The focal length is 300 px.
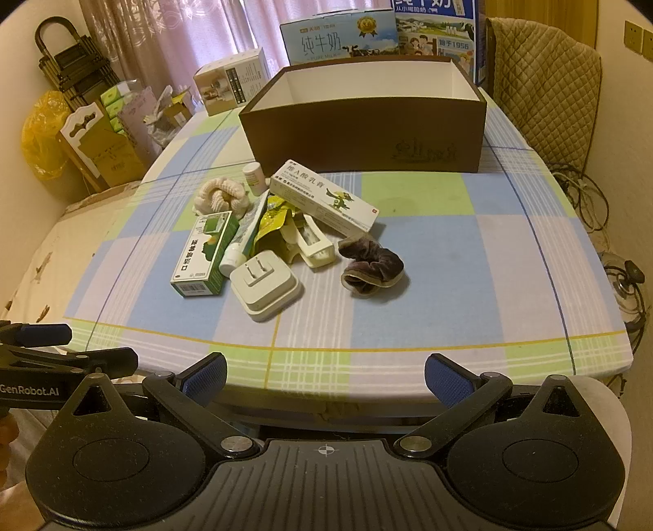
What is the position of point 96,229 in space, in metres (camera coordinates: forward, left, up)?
(1.053, 1.006, 0.235)

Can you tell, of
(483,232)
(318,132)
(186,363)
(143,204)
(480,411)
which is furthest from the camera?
(143,204)

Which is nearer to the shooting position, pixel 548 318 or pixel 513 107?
pixel 548 318

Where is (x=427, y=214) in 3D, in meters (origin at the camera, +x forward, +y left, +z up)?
(0.361, -0.127, 0.086)

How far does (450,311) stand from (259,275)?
0.194 meters

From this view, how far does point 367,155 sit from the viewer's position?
0.409 meters

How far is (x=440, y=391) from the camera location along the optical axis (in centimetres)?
11.4

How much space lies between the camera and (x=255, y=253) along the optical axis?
1.085ft

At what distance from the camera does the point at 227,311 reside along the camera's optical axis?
0.328 m

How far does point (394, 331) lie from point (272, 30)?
1711mm

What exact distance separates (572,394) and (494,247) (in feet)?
0.947

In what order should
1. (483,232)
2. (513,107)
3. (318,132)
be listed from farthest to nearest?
1. (513,107)
2. (318,132)
3. (483,232)

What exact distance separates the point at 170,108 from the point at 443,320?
1368 mm

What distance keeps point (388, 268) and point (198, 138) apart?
615 millimetres

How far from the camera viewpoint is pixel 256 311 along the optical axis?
301 mm

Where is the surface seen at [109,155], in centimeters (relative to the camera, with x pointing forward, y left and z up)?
(106.3, 99.6, 58.8)

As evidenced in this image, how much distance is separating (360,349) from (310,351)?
4.6cm

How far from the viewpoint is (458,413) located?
0.068 meters

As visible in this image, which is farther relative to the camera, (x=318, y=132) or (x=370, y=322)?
(x=318, y=132)

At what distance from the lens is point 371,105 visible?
1.117 feet

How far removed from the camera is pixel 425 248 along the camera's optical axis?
330 mm

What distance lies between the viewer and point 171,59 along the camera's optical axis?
1.292m

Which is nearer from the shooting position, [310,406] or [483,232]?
[310,406]
